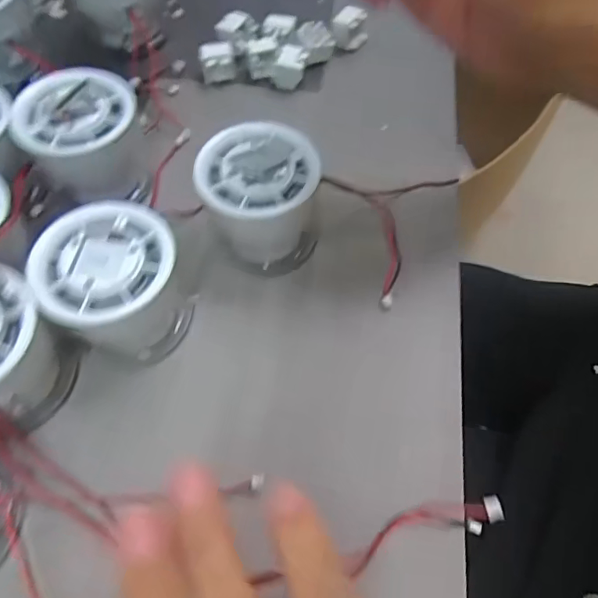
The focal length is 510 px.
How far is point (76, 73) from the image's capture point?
26.4cm

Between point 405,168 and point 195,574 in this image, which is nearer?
point 195,574

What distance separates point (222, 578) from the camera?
0.420ft

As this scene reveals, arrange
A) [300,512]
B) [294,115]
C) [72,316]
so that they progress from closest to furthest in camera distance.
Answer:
[300,512] < [72,316] < [294,115]

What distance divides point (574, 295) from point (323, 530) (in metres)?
0.47

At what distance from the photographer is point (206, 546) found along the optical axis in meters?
0.13

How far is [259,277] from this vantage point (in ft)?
0.88

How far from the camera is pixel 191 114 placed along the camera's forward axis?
355mm

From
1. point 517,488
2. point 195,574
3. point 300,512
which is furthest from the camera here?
point 517,488

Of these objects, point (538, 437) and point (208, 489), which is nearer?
point (208, 489)

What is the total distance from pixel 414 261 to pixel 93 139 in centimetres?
17.1

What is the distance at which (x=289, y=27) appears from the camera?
1.114 ft

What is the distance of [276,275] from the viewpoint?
10.52 inches

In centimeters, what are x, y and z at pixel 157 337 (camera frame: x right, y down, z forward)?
(-7.0, 1.9, 25.4)

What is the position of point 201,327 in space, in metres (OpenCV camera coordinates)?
(-0.049, 0.014, 0.258)

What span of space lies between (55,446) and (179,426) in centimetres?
5.1

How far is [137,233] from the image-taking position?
219mm

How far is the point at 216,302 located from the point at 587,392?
1.113ft

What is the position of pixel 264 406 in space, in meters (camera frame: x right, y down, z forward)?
(-0.016, 0.052, 0.246)

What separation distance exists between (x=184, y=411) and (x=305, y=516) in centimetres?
10.4

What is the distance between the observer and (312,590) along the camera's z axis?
135mm

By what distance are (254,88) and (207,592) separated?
30.4 cm

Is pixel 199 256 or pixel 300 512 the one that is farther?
pixel 199 256
